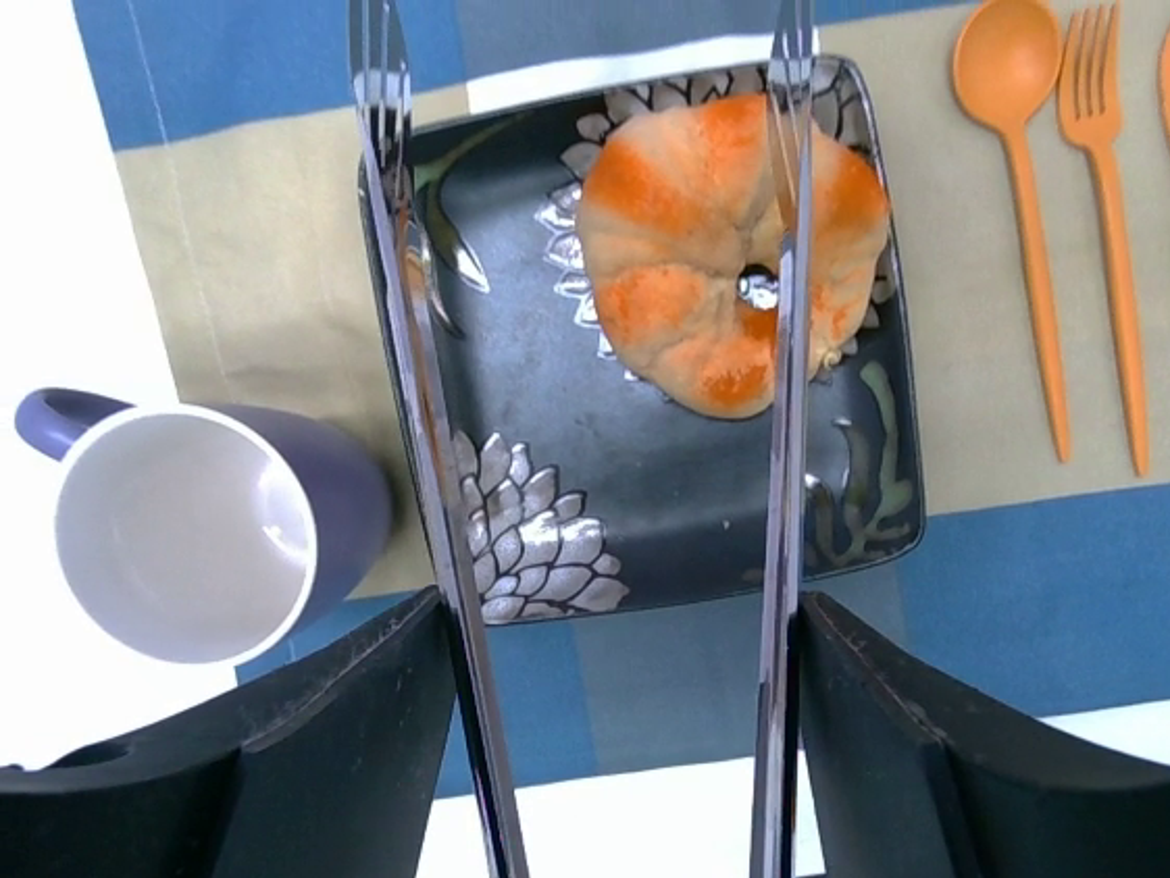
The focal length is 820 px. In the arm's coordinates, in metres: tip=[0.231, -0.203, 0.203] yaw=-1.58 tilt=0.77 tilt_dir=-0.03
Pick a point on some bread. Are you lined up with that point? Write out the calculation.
Bread: pixel (719, 250)
Where the gripper would land, going straight down: (635, 502)
Error right in the image ≈ 0.027 m
Error up in the image ≈ 0.090 m
Image right, in the arm's axes = (cos(yaw), sin(yaw)) = (cos(-1.58), sin(-1.58)) = (-0.009, -1.000)
Image up, in the arm's axes = (-sin(yaw), cos(yaw)) = (1.000, -0.009)
Move = error right * image right + error up * image up = 0.027 * (-0.009, -1.000) + 0.090 * (1.000, -0.009) = (0.090, -0.028) m
New position = tip + move = (0.231, -0.203) + (0.090, -0.028) = (0.321, -0.231) m
Distance to move = sqrt(0.090^2 + (-0.028)^2) = 0.094 m
Lined up (within 0.02 m)? 0.094 >= 0.02, so no
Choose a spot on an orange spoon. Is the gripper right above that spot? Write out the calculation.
Orange spoon: pixel (1016, 188)
Where the gripper would land, going straight down: (635, 502)
Error right in the image ≈ 0.147 m
Error up in the image ≈ 0.124 m
Image right, in the arm's axes = (cos(yaw), sin(yaw)) = (cos(-1.58), sin(-1.58)) = (-0.009, -1.000)
Image up, in the arm's axes = (-sin(yaw), cos(yaw)) = (1.000, -0.009)
Move = error right * image right + error up * image up = 0.147 * (-0.009, -1.000) + 0.124 * (1.000, -0.009) = (0.123, -0.148) m
New position = tip + move = (0.231, -0.203) + (0.123, -0.148) = (0.354, -0.351) m
Distance to move = sqrt(0.123^2 + (-0.148)^2) = 0.192 m
Lined up (within 0.02 m)? 0.192 >= 0.02, so no
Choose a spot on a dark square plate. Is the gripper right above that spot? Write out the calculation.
Dark square plate: pixel (667, 552)
Where the gripper would land, going straight down: (635, 502)
Error right in the image ≈ 0.012 m
Error up in the image ≈ -0.020 m
Image right, in the arm's axes = (cos(yaw), sin(yaw)) = (cos(-1.58), sin(-1.58)) = (-0.009, -1.000)
Image up, in the arm's axes = (-sin(yaw), cos(yaw)) = (1.000, -0.009)
Move = error right * image right + error up * image up = 0.012 * (-0.009, -1.000) + (-0.020) * (1.000, -0.009) = (-0.020, -0.012) m
New position = tip + move = (0.231, -0.203) + (-0.020, -0.012) = (0.211, -0.215) m
Distance to move = sqrt((-0.020)^2 + (-0.012)^2) = 0.023 m
Lined up (within 0.02 m)? 0.023 >= 0.02, so no
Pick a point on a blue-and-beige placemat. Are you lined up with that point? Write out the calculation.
Blue-and-beige placemat: pixel (1104, 604)
Where the gripper would land, going straight down: (635, 502)
Error right in the image ≈ 0.197 m
Error up in the image ≈ -0.042 m
Image right, in the arm's axes = (cos(yaw), sin(yaw)) = (cos(-1.58), sin(-1.58)) = (-0.009, -1.000)
Image up, in the arm's axes = (-sin(yaw), cos(yaw)) = (1.000, -0.009)
Move = error right * image right + error up * image up = 0.197 * (-0.009, -1.000) + (-0.042) * (1.000, -0.009) = (-0.044, -0.197) m
New position = tip + move = (0.231, -0.203) + (-0.044, -0.197) = (0.187, -0.400) m
Distance to move = sqrt((-0.044)^2 + (-0.197)^2) = 0.202 m
Lined up (within 0.02 m)? 0.202 >= 0.02, so no
